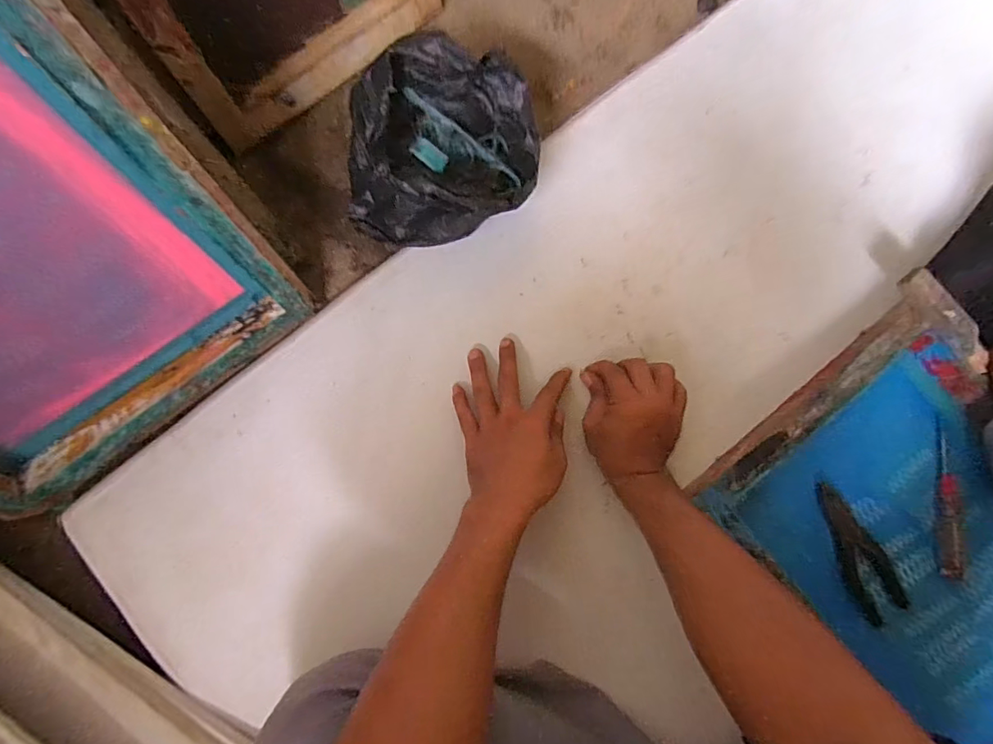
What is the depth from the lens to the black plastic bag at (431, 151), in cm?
48.8
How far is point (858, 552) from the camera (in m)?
0.519
